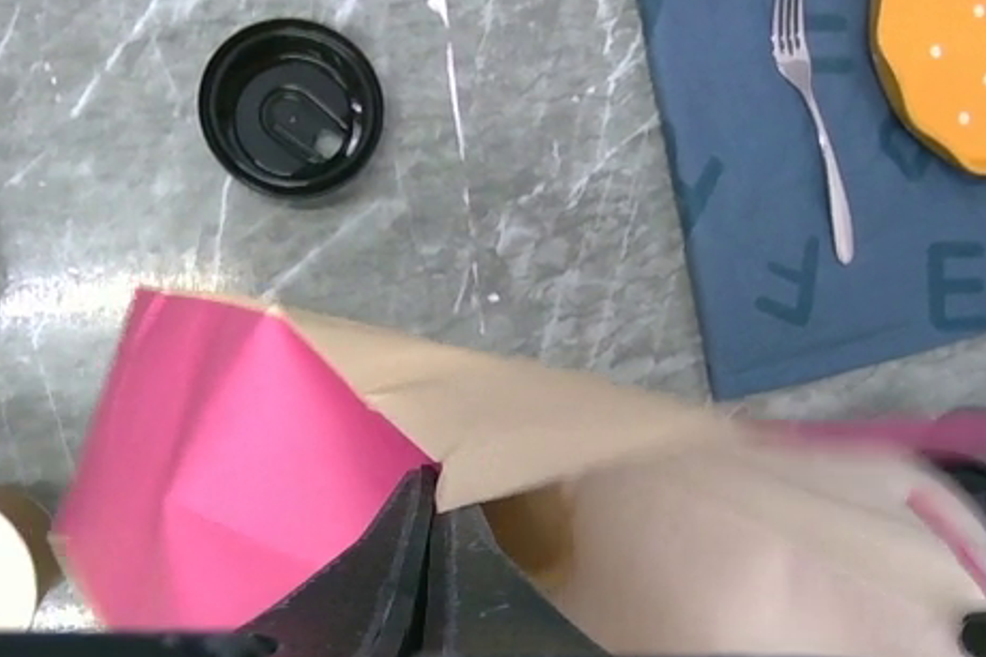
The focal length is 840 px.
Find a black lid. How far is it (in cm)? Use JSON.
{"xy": [289, 105], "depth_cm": 42.4}
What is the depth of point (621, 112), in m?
0.472
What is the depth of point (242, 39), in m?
0.409
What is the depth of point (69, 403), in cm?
41.2
